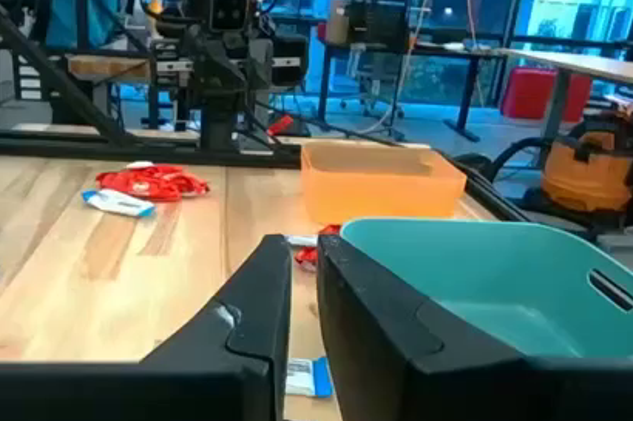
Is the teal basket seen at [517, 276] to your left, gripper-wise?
no

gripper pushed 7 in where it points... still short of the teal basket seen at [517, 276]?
yes

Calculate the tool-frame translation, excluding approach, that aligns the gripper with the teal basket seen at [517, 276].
8.1 in to the right, 7.0 in down

